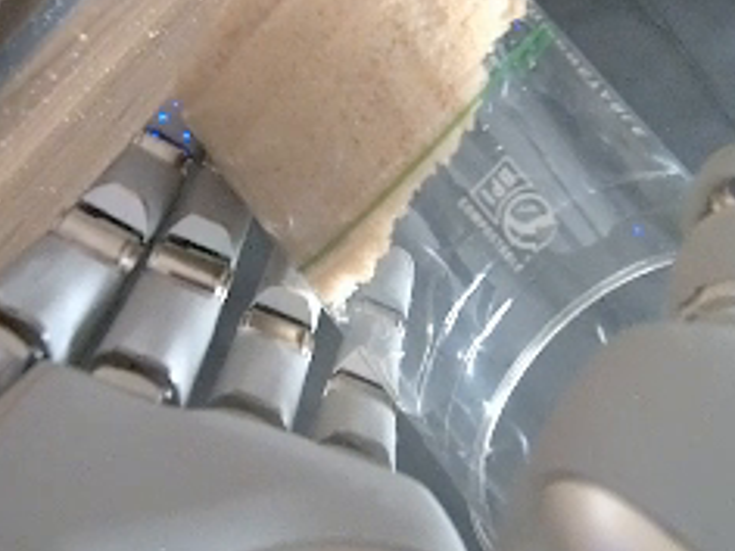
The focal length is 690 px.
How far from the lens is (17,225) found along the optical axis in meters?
0.331

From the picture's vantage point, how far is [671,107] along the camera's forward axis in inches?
23.24

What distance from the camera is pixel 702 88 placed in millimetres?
600

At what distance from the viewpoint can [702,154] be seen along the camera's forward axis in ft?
1.967

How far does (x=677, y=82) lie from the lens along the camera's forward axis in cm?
59.3

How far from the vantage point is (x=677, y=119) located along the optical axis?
0.593 m
